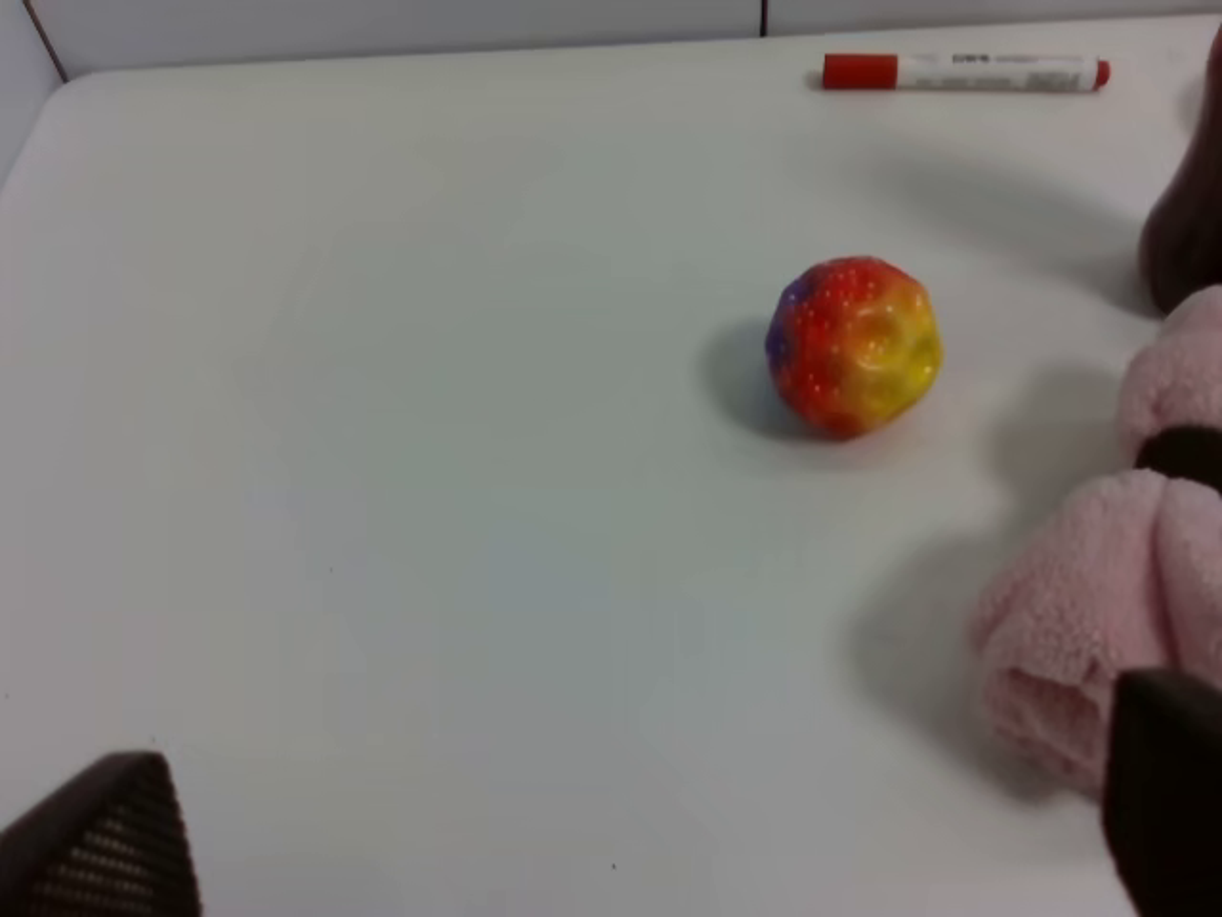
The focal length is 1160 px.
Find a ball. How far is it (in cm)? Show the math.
Position in the image: (854, 344)
Edge pixels: (825, 262), (880, 427)
Apparent size = √((880 - 825)² + (427 - 262)²) = 174 px
True size ≈ 6.7 cm
Depth = focal length · true size / apparent size = 1160 · 6.7 / 174 = 44.7 cm
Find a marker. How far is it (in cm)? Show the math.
Position in the image: (965, 73)
Edge pixels: (821, 71), (1108, 74)
Apparent size = √((1108 - 821)² + (74 - 71)²) = 287 px
True size ≈ 14.7 cm
Depth = focal length · true size / apparent size = 1160 · 14.7 / 287 = 59.4 cm
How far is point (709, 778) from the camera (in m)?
0.373
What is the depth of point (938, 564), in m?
0.424
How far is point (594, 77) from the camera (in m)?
0.650
